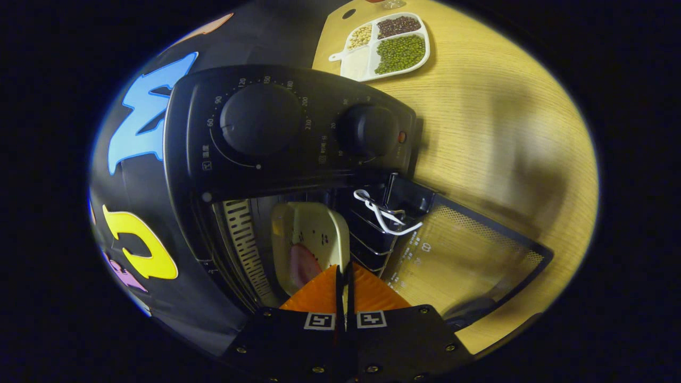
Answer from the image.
Prompt: What's the camera's distance to the surface at <409, 206>?
Response: 120 mm

Prompt: Judging from the image, how far is the surface at <385, 287> from the surface at <426, 165>?
Response: 123 mm

Prompt: Would the surface at <438, 122> be farther from the viewpoint than the surface at <385, 287>? (yes/no)
Response: yes

Prompt: Between the surface at <459, 140> and the surface at <409, 206>, what's the distance?
Response: 79 mm

